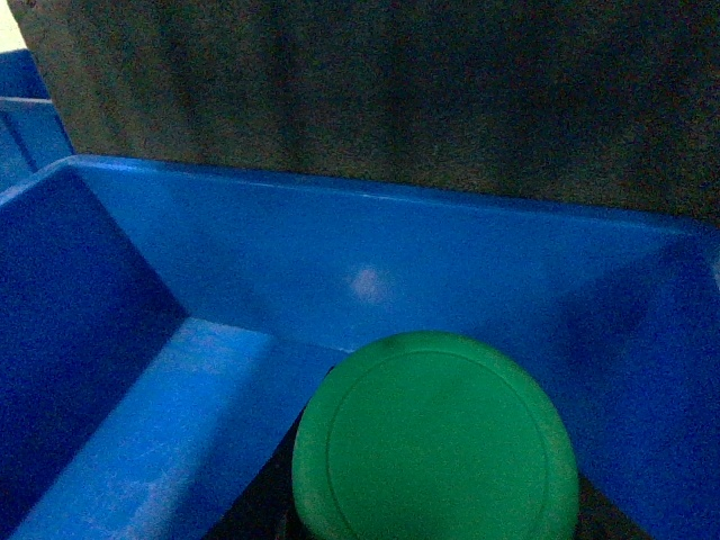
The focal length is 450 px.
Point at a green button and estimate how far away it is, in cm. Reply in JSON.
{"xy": [435, 439], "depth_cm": 6.5}
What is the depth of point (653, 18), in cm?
20.4
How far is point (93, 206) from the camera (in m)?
0.38
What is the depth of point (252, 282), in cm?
38.4
